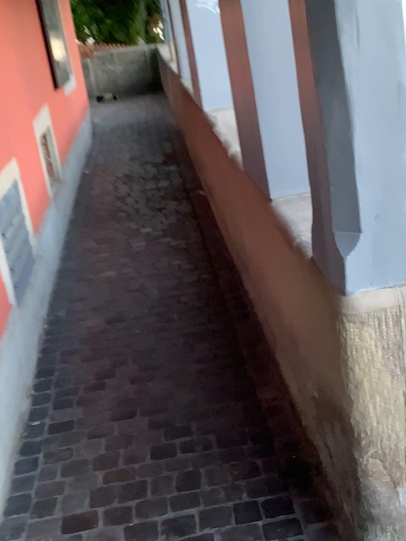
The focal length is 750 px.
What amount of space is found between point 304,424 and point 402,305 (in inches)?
22.1

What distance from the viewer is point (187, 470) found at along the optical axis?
2.35 meters

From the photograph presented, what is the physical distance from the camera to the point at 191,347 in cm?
312

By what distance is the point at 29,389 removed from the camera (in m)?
2.91

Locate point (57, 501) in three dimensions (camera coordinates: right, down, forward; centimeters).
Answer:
(-43, 69, 228)

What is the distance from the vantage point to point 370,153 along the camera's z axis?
1.51m

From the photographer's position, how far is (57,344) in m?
3.29

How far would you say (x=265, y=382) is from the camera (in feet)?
8.89

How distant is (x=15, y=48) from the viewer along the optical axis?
4.60 meters

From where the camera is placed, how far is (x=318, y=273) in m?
1.65

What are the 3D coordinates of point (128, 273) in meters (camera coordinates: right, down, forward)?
(-0.40, 0.02, 4.02)

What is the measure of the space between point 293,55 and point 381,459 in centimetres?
93

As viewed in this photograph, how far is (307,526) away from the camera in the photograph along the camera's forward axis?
205 cm

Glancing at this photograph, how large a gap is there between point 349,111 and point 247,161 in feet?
3.43

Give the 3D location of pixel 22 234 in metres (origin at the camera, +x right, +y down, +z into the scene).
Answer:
(-0.93, -0.18, 3.87)
